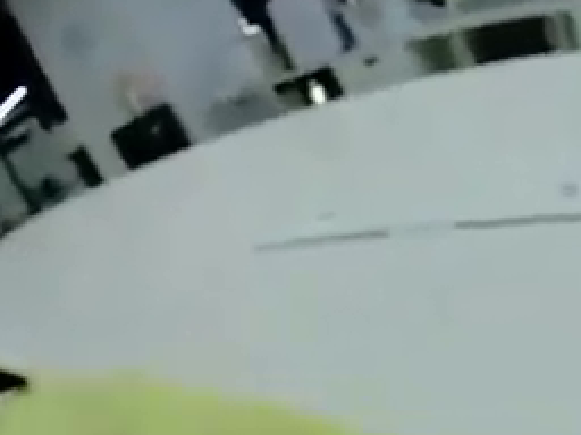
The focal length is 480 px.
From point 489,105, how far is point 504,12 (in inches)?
70.01

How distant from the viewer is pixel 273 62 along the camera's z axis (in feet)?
8.541

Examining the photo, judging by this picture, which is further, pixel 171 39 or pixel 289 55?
pixel 171 39

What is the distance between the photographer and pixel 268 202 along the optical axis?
1.711 feet

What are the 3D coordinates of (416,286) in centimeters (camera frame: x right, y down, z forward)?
(7.4, 3.8, 26.9)

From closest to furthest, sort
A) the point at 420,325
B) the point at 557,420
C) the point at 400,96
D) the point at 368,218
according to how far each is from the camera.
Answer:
the point at 557,420
the point at 420,325
the point at 368,218
the point at 400,96

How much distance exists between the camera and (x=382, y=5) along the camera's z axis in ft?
7.056

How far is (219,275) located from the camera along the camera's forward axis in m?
0.395

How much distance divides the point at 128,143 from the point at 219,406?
2677mm

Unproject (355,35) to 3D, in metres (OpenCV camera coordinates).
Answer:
(0.338, -0.937, 2.286)

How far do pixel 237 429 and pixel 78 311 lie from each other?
1.050ft

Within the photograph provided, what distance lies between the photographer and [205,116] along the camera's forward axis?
110.49 inches

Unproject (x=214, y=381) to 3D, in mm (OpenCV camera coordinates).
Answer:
(-43, 93, 257)

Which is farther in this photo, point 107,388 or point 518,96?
point 518,96

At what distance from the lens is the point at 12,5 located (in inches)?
109.50

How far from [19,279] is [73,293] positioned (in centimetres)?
31.8

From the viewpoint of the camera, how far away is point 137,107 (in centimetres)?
275.3

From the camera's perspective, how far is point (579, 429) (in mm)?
140

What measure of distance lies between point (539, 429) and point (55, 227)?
1.191 meters

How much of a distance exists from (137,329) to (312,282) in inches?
5.93

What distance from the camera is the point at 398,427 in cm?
17.9

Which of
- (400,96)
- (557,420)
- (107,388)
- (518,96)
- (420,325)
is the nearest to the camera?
(557,420)
